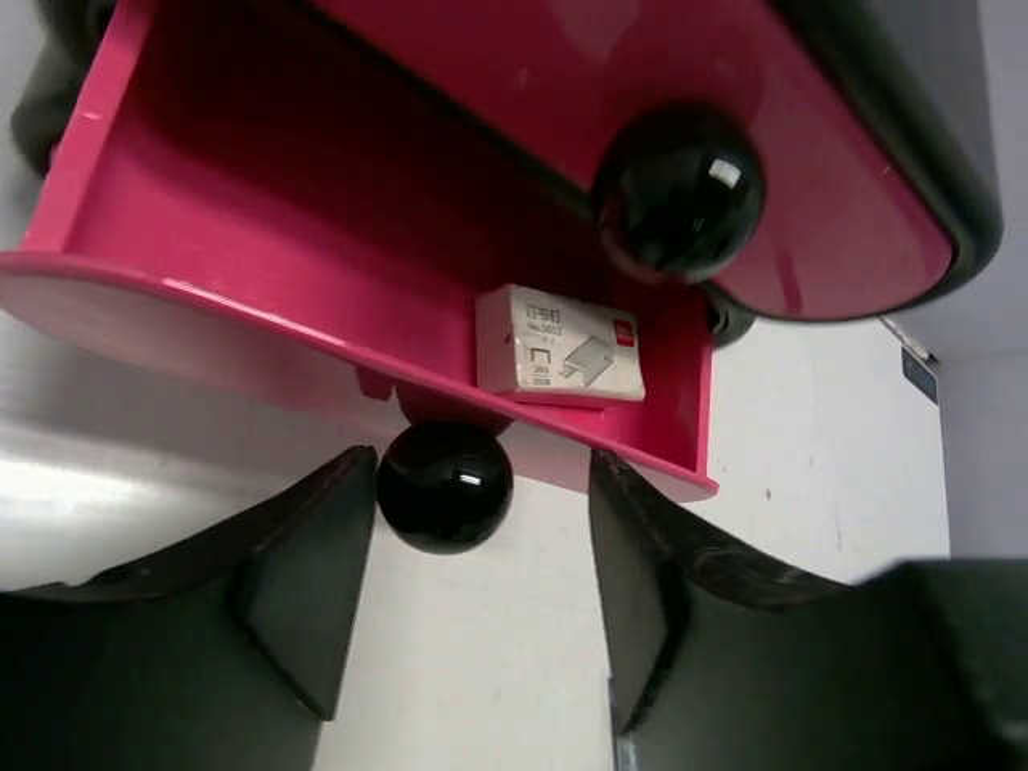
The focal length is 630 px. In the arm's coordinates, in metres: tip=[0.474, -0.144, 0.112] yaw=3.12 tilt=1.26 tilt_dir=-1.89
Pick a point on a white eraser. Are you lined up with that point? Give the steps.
White eraser: pixel (559, 342)
Going straight down, the gripper lands at: (479, 462)
Offset right in the picture ≈ 0.031 m
Offset up in the picture ≈ 0.038 m
Picture right, in the arm's axes = (cos(yaw), sin(yaw)) = (cos(3.12), sin(3.12)) = (-1.000, 0.022)
Picture up, in the arm's axes = (-sin(yaw), cos(yaw)) = (-0.022, -1.000)
Move = offset right × picture right + offset up × picture up = 0.031 × (-1.000, 0.022) + 0.038 × (-0.022, -1.000) = (-0.032, -0.037) m
New position = tip + move = (0.474, -0.144) + (-0.032, -0.037) = (0.442, -0.181) m
Distance to move = √((-0.032)² + (-0.037)²) = 0.049 m
Lined up (within 0.02 m)? 0.049 ≥ 0.02, so no
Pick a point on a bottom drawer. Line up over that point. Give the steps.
Bottom drawer: pixel (241, 241)
Going straight down, the gripper lands at: (479, 462)
Offset right in the picture ≈ -0.053 m
Offset up in the picture ≈ 0.047 m
Picture right, in the arm's axes = (cos(yaw), sin(yaw)) = (cos(3.12), sin(3.12)) = (-1.000, 0.022)
Picture up, in the arm's axes = (-sin(yaw), cos(yaw)) = (-0.022, -1.000)
Move = offset right × picture right + offset up × picture up = -0.053 × (-1.000, 0.022) + 0.047 × (-0.022, -1.000) = (0.052, -0.048) m
New position = tip + move = (0.474, -0.144) + (0.052, -0.048) = (0.526, -0.192) m
Distance to move = √(0.052² + (-0.048)²) = 0.071 m
Already lined up (within 0.02 m)? 0.071 ≥ 0.02, so no
